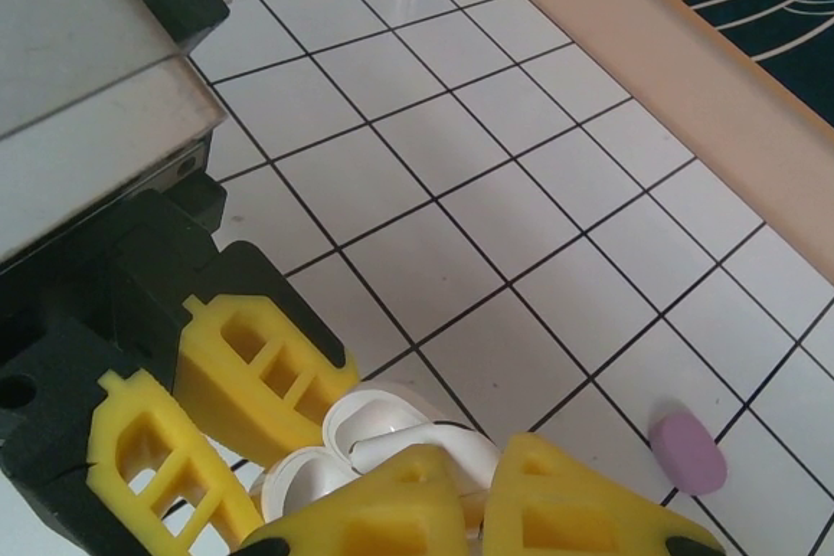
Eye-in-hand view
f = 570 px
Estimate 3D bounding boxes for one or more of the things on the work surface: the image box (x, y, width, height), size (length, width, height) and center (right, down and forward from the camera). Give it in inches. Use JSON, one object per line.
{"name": "purple sponge", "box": [650, 412, 77, 84], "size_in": [2.2, 1.6, 0.9], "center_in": [7.7, 5.2, 16.0]}

